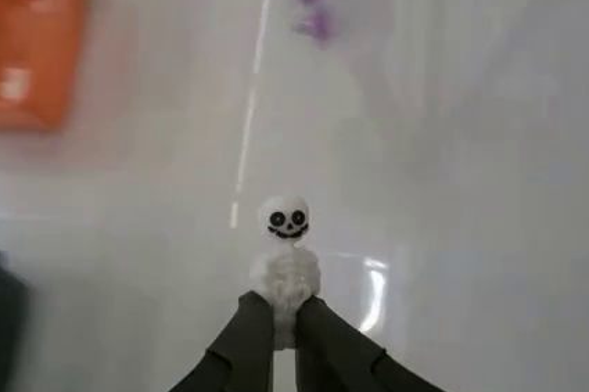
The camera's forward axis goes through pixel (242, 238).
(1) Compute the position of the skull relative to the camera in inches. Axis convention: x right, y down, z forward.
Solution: (0.4, -0.2, 4.0)
